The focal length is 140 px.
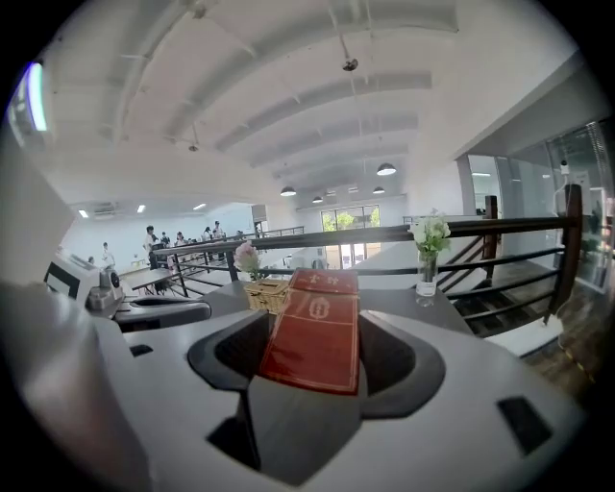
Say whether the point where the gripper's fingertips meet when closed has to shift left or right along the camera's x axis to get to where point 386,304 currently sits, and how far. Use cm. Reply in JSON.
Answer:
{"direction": "right", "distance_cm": 28.8}

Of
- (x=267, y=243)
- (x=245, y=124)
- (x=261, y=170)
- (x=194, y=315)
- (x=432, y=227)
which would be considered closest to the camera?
(x=194, y=315)

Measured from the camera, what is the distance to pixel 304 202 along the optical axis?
18.801ft

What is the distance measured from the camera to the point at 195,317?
0.368ft

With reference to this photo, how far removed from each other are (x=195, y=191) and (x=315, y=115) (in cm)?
359.3

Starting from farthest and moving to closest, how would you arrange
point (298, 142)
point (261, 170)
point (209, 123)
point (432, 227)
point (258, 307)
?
point (261, 170)
point (298, 142)
point (209, 123)
point (258, 307)
point (432, 227)

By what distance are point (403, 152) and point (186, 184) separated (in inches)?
263.19

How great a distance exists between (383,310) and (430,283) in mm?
187

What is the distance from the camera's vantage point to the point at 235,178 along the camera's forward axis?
4.190 meters

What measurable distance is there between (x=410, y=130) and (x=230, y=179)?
5616 mm

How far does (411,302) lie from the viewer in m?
0.463

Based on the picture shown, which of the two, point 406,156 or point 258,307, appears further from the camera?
point 406,156

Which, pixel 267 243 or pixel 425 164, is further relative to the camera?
pixel 425 164

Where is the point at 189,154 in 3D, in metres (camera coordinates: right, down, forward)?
(-3.228, -2.302, 2.775)

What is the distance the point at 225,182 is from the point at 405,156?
20.385ft

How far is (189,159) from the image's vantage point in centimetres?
280.6

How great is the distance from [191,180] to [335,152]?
14.870 ft

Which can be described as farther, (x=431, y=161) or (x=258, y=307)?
(x=431, y=161)

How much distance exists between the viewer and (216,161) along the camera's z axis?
353.1 centimetres

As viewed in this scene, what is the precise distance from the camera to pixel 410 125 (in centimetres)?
286.1

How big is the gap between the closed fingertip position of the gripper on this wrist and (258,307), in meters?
0.529

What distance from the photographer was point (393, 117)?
2.805 meters

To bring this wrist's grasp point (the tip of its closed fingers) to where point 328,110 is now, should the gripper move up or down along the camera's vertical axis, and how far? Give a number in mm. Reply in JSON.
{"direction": "up", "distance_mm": 3130}

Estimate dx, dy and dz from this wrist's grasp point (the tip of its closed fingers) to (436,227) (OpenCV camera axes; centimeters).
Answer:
(39.6, -9.8, 26.5)

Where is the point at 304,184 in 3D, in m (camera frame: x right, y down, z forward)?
(-0.348, -2.324, 5.689)

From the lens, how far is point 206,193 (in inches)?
131.83

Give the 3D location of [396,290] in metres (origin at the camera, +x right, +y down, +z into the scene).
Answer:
(0.371, 0.218, 0.573)
